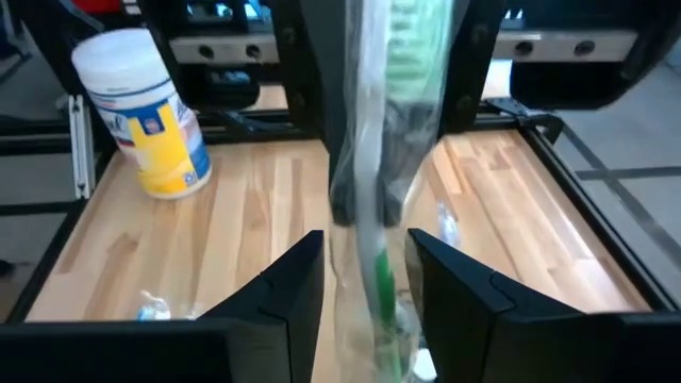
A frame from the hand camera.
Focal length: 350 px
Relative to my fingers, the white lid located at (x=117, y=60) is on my left.
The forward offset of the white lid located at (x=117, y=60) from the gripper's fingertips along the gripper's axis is 0.300 m.
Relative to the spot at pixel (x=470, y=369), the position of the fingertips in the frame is higher.
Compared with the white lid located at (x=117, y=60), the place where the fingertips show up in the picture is lower.
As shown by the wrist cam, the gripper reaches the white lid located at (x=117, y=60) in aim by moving up.
